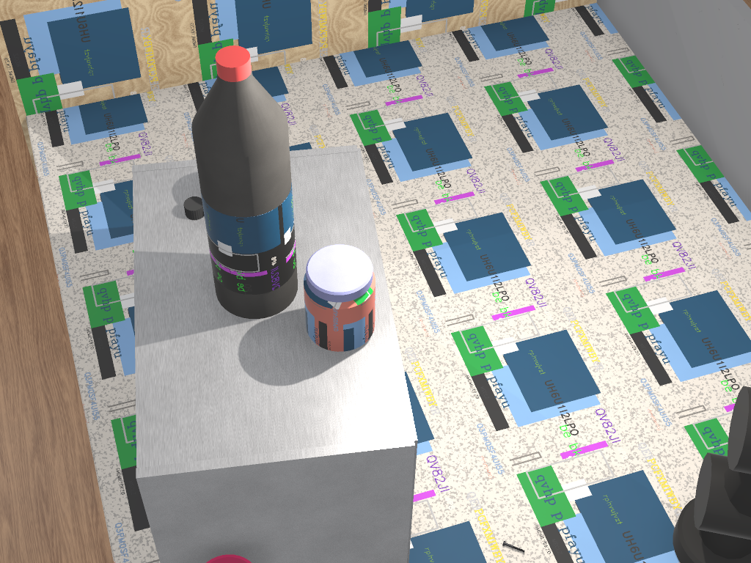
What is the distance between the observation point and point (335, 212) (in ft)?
4.305

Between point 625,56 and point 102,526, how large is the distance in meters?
1.379

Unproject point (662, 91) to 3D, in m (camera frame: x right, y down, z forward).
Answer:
(0.458, -0.303, 1.848)

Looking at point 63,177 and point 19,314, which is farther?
point 19,314

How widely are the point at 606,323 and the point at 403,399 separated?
48.8 centimetres

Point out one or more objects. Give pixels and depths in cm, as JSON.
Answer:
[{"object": "cap", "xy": [193, 208], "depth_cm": 129.3}, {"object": "bottle", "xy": [246, 190], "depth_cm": 106.8}]

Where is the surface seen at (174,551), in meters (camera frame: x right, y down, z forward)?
(-0.209, 0.281, 1.206)

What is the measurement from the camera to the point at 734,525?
121.9 cm

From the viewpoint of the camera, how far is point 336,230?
1.295 m

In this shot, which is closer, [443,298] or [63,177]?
[443,298]

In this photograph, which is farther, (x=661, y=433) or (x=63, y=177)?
(x=63, y=177)

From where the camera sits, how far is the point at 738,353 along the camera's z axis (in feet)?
4.972

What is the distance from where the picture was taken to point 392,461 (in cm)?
113.1

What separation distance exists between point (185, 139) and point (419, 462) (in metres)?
0.662

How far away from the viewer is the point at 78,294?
5.142ft

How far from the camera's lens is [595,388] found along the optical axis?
1.477m

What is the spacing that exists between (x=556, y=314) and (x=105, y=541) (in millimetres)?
1210

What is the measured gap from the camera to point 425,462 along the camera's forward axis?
1.403 metres
